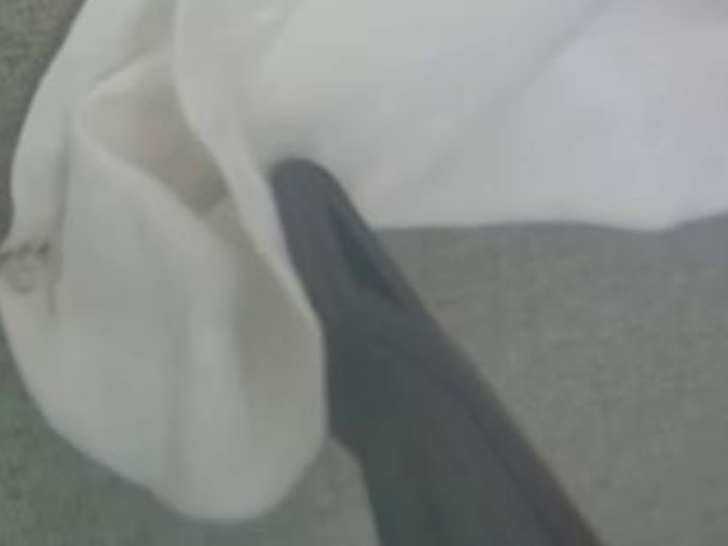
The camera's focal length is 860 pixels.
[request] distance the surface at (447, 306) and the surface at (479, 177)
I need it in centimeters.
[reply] 2 cm
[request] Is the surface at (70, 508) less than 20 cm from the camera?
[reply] yep
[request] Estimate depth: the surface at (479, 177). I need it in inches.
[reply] 5 in
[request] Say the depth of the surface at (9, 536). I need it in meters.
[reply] 0.11 m
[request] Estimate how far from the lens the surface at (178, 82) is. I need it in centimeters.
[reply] 10 cm
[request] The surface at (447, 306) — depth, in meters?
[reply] 0.13 m
